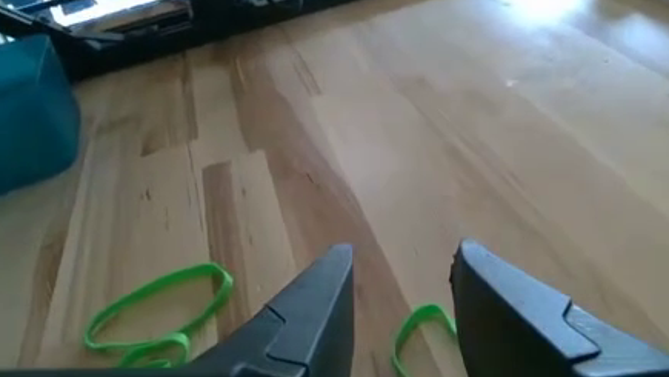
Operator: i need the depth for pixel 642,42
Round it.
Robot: Approx. 0.36 metres
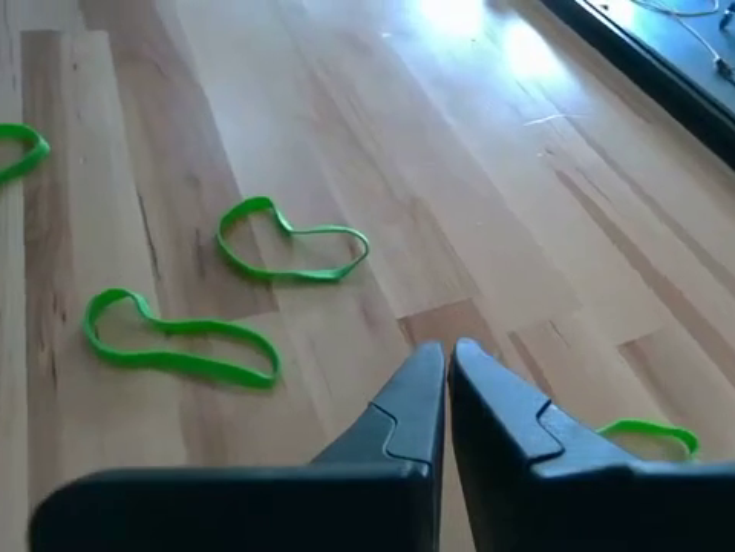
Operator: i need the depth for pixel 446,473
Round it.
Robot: Approx. 0.17 metres
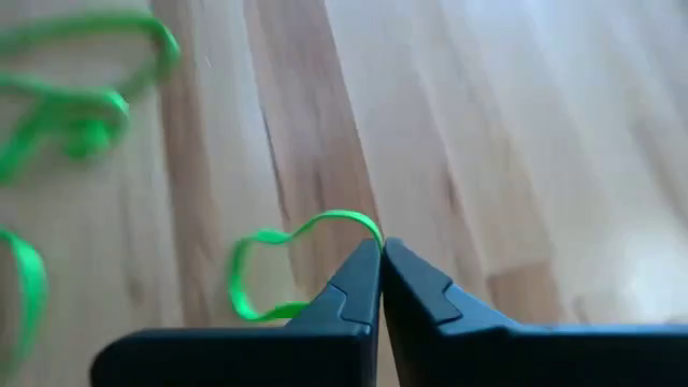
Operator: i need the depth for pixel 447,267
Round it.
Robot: Approx. 0.16 metres
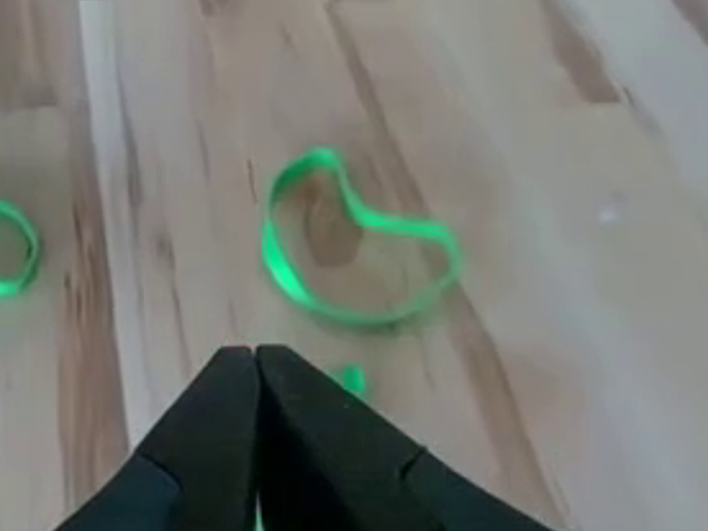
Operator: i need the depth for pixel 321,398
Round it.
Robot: Approx. 0.09 metres
